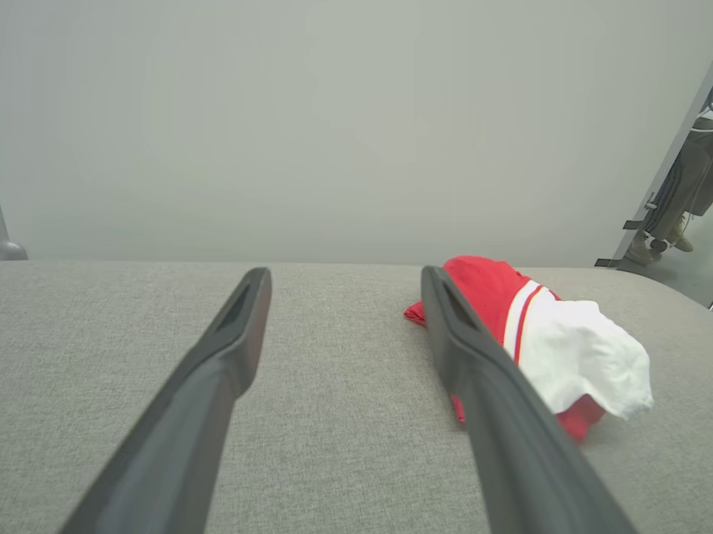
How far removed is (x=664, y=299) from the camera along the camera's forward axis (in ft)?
1.868

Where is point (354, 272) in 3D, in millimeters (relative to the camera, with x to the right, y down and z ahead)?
(-3, 6, 476)

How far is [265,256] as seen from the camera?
696mm

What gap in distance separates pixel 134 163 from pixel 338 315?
43.8cm

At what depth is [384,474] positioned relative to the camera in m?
0.241

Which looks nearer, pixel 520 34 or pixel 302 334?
pixel 302 334

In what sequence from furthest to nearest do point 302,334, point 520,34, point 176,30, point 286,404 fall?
point 520,34
point 176,30
point 302,334
point 286,404

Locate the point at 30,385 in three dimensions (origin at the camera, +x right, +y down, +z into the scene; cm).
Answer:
(-22.2, 8.1, 24.3)

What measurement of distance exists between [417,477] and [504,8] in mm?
631

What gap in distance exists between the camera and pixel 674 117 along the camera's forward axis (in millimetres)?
709

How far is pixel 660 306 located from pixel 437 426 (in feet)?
1.482

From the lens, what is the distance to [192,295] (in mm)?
361

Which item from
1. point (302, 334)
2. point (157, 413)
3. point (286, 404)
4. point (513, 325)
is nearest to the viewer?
point (157, 413)

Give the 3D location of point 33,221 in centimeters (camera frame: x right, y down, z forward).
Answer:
(-53.6, -7.5, 58.5)

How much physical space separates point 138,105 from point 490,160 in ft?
1.894

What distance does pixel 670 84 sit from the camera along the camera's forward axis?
673mm

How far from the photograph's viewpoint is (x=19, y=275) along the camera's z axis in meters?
0.353

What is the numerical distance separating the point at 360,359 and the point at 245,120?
16.82 inches

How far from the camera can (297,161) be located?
0.618 metres

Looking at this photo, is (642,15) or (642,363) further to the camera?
(642,15)

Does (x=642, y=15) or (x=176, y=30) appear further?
(x=642, y=15)

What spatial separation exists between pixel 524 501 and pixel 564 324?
28.1cm

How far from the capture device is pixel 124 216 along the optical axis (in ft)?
2.001
